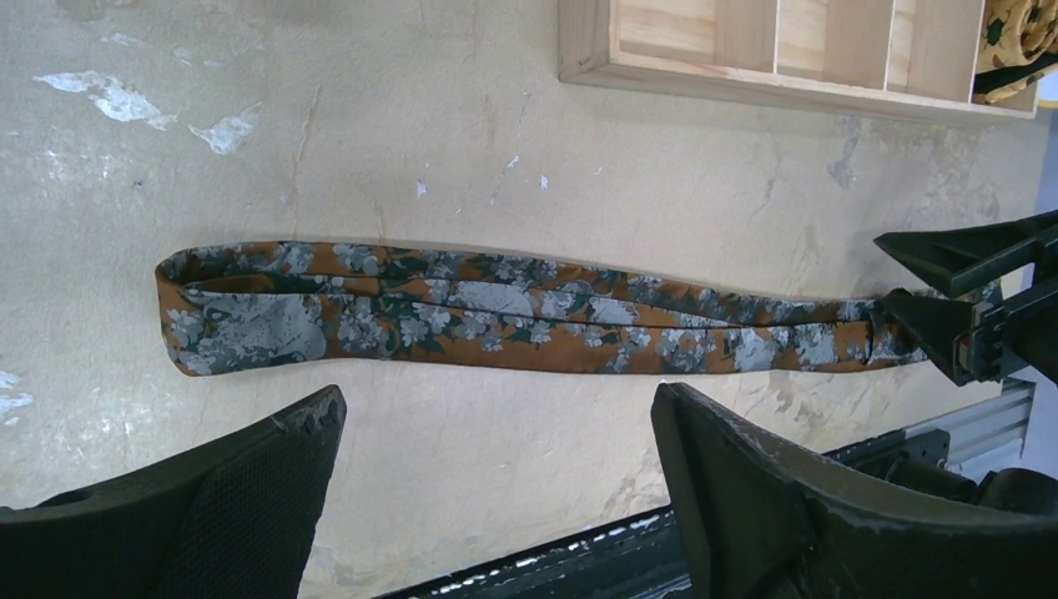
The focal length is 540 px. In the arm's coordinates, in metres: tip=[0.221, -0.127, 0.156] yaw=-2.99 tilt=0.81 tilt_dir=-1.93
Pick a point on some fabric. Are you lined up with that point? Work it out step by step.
Fabric: pixel (277, 302)
Going straight down, the gripper lands at: (395, 320)
Error right in the image ~ -0.053 m
Error up in the image ~ 0.015 m
Image right, in the arm's axes = (cos(yaw), sin(yaw)) = (cos(-2.99), sin(-2.99)) = (-0.989, -0.151)
Image up, in the arm's axes = (-sin(yaw), cos(yaw)) = (0.151, -0.989)
Move = error right * image right + error up * image up = -0.053 * (-0.989, -0.151) + 0.015 * (0.151, -0.989) = (0.055, -0.007) m
Goal = tip + move = (0.221, -0.127) + (0.055, -0.007) = (0.276, -0.134) m
Length of the move = sqrt(0.055**2 + (-0.007)**2) = 0.055 m
Lined up (within 0.02 m)? 0.055 >= 0.02, so no
